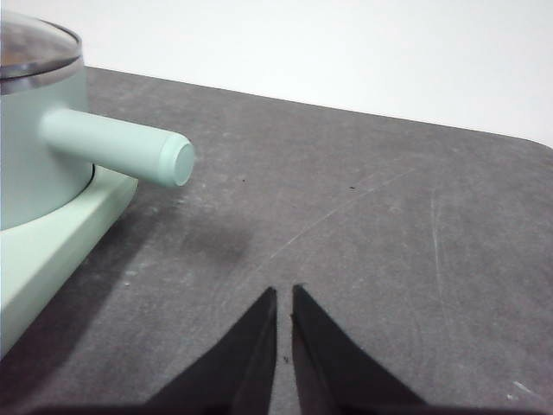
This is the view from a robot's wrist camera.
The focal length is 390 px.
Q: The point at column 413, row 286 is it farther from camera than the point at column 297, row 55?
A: No.
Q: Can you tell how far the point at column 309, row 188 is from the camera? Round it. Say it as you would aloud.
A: Forty-four centimetres.
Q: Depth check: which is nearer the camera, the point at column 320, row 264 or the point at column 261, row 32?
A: The point at column 320, row 264.
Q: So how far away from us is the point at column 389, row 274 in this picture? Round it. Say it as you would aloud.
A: Thirty-three centimetres.
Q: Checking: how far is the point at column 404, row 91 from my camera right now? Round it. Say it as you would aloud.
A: Sixty-eight centimetres.
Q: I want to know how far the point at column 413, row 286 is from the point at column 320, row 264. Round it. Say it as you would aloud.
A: Eight centimetres.
